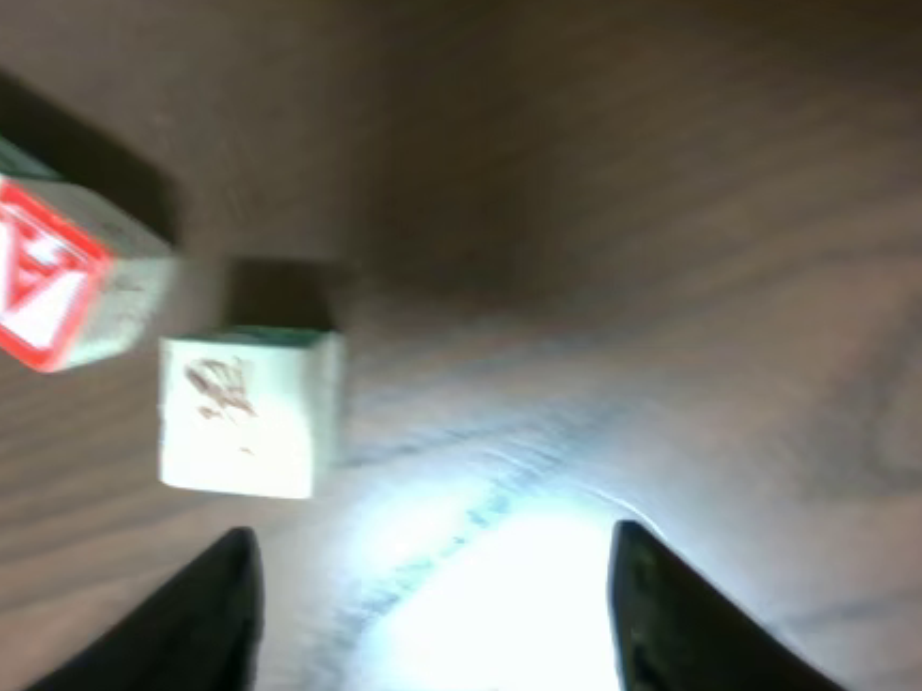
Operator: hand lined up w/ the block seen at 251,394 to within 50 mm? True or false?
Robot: true
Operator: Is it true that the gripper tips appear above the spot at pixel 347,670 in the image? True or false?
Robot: true
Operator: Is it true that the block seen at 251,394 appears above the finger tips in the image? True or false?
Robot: true
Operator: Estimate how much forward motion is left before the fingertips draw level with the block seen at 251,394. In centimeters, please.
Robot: about 4.7 cm
